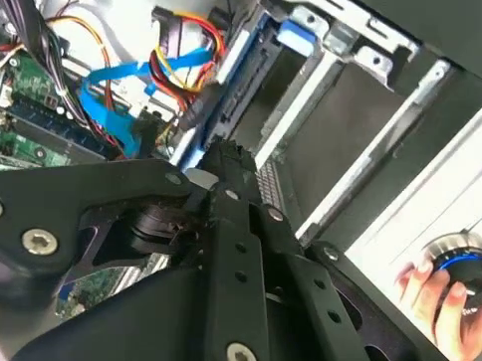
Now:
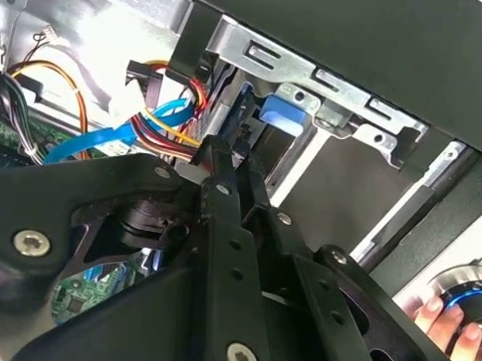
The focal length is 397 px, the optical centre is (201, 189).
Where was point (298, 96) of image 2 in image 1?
[309, 20]
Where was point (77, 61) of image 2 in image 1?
[102, 20]
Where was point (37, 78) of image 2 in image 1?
[65, 35]
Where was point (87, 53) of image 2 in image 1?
[111, 13]
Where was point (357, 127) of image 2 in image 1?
[358, 49]
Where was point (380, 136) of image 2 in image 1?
[379, 59]
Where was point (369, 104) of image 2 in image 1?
[370, 24]
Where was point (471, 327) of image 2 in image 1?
[457, 285]
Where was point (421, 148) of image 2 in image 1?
[413, 68]
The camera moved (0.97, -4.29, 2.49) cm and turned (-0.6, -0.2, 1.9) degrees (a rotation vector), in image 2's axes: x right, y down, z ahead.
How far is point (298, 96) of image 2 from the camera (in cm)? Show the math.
Same point in image 1: (309, 20)
Lens distortion: small
With the camera's turn undone = (309, 20) rotated by (0.6, 0.2, -1.9) degrees = (305, 11)
Shift in y = 11 - 96 = -85 px
Pixels from centre = 11 - 189 = -178 px
Depth = (focal length * move down - pixels from centre * move ahead) / shift = (397 * (-4.29) - (-178) * 2.49) / (-85) = (-1703.13 - (-443.22)) / (-85) = -1259.91 / (-85) = 14.8 cm
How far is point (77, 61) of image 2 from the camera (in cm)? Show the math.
Same point in image 1: (102, 20)
Lens distortion: small
With the camera's turn undone = (102, 20) rotated by (0.6, 0.2, -1.9) degrees = (97, 19)
Shift in y = 19 - 61 = -42 px
Pixels from centre = 19 - 189 = -170 px
Depth = (focal length * move down - pixels from centre * move ahead) / shift = (397 * (-4.29) - (-170) * 2.49) / (-42) = (-1703.13 - (-423.3)) / (-42) = -1279.83 / (-42) = 30.5 cm
